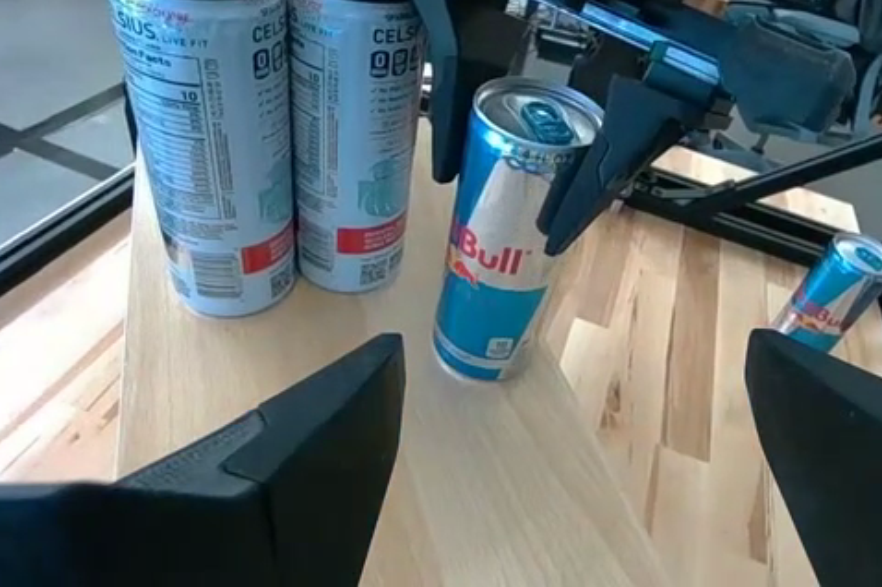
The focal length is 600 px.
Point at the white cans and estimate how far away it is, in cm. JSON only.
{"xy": [275, 117], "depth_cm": 22.7}
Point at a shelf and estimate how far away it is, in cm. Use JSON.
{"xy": [202, 366], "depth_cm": 26.5}
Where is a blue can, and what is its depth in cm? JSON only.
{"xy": [500, 226], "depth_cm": 23.2}
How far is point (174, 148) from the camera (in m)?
0.225
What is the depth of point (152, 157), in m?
0.232
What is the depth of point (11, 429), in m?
0.370
